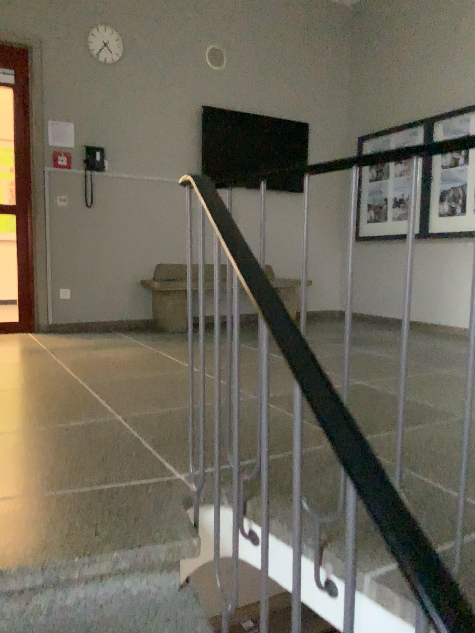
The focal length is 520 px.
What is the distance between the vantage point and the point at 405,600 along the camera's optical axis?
115 cm

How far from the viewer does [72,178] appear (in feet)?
15.1

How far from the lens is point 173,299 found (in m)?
4.83

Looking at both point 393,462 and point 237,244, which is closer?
point 237,244

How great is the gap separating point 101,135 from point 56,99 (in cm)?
46

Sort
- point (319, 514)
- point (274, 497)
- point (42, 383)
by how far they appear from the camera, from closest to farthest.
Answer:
1. point (319, 514)
2. point (274, 497)
3. point (42, 383)

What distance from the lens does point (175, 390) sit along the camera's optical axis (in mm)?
2666

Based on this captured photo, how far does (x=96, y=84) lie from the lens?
466cm

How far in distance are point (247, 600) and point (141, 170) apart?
447 cm

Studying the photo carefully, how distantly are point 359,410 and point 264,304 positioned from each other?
1.70m

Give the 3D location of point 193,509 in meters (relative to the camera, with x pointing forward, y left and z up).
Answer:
(1.53, 0.13, -0.58)

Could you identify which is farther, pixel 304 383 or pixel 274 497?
pixel 274 497

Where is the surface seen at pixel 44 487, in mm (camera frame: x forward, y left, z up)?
(1553, 568, -526)

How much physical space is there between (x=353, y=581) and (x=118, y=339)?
3.50 metres

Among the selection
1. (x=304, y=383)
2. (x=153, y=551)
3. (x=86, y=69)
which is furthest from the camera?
(x=86, y=69)

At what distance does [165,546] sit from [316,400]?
81 cm

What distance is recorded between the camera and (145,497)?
4.94 feet

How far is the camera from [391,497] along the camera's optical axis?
0.61 m

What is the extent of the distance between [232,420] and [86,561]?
0.51 metres

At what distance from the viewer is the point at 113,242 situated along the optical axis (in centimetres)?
488

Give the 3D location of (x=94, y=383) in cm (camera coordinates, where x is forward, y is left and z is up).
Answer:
(279, 76, -39)

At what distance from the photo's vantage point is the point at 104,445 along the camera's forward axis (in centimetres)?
190

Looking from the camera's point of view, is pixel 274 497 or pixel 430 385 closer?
pixel 274 497
